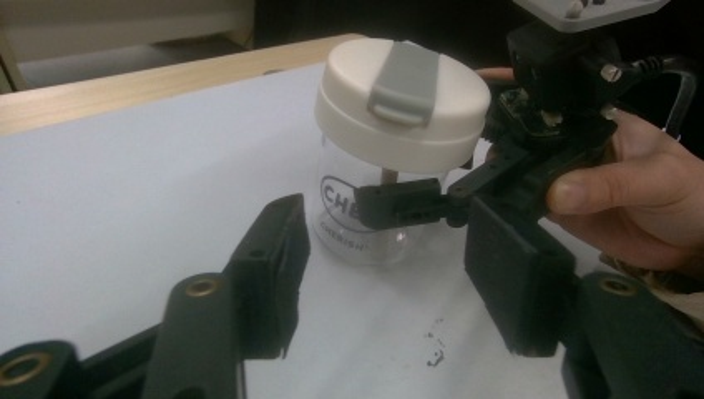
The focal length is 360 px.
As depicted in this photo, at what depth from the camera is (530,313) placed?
0.074 metres

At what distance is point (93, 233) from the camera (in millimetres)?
207

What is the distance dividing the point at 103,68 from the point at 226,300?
2.013 m

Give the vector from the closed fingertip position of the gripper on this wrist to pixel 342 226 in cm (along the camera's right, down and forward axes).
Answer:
(-1.5, 0.7, 8.4)

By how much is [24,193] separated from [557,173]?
295 millimetres

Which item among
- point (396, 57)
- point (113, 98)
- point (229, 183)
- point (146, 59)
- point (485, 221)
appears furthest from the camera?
point (146, 59)

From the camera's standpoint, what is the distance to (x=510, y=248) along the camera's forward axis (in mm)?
80

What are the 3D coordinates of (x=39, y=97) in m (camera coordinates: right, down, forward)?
(-0.287, -0.094, 0.327)

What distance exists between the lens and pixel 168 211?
229 millimetres

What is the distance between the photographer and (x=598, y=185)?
0.154 metres

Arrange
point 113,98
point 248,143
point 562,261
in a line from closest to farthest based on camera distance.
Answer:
point 562,261 → point 248,143 → point 113,98

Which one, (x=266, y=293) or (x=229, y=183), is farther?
(x=229, y=183)

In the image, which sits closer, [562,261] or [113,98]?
[562,261]

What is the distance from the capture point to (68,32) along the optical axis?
1.181m

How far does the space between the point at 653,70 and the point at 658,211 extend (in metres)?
0.071

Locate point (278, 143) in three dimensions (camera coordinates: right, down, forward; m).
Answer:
(-0.063, -0.048, 0.307)

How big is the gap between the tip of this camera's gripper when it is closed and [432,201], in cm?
5.6

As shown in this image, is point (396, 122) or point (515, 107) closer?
point (396, 122)

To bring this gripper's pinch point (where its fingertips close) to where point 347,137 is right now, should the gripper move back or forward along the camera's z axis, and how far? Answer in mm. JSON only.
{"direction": "forward", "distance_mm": 42}

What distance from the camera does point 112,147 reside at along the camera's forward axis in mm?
264

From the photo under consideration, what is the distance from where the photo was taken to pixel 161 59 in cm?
180.4

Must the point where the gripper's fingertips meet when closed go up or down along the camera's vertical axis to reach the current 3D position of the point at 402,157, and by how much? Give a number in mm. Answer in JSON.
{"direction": "up", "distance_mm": 26}

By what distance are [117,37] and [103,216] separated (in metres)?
1.436

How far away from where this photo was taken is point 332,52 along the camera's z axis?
16.8 centimetres

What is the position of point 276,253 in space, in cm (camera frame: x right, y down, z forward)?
(-1.6, 1.1, 7.7)

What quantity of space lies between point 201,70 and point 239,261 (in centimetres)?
41.9

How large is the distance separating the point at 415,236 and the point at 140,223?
0.570 ft
